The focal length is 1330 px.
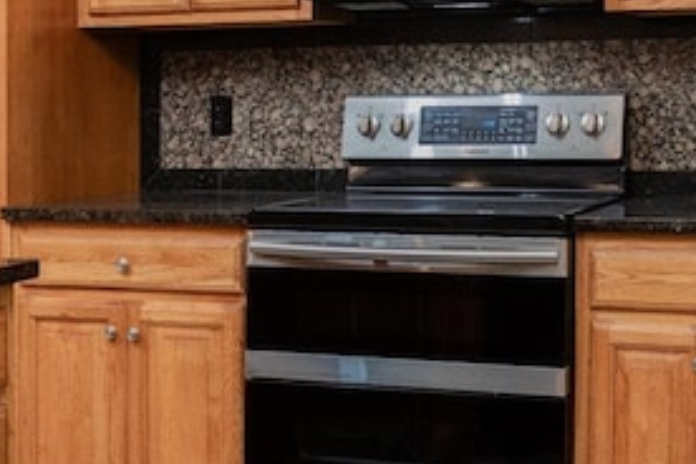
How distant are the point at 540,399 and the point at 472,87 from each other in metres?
0.94

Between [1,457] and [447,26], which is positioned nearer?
[1,457]

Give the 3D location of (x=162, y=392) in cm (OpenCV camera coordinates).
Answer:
(-41, 35, 303)

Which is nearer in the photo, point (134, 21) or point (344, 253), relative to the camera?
point (344, 253)

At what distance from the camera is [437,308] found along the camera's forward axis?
275cm

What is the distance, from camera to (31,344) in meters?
3.17

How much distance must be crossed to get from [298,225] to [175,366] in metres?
0.44

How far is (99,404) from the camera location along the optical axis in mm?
3093

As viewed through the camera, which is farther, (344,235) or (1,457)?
(344,235)

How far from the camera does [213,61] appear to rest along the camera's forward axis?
11.8ft

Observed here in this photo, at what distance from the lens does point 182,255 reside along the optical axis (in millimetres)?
2991

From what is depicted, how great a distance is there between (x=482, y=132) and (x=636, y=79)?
39cm

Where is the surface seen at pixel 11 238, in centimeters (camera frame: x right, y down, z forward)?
(-78, 1, 318)

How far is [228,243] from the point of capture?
2948mm

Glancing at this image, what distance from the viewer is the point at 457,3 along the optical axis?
3.09 m

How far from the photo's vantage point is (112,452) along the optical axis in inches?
122

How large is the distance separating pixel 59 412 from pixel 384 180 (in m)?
0.94

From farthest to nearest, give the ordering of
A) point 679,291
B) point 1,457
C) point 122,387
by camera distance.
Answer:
point 122,387
point 679,291
point 1,457

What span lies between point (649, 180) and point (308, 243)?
2.84ft

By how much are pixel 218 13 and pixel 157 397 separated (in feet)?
3.05

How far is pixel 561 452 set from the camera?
2.68 meters

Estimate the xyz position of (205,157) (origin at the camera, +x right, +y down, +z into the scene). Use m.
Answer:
(-0.38, -0.20, 3.62)

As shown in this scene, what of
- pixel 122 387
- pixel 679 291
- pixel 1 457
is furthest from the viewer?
pixel 122 387
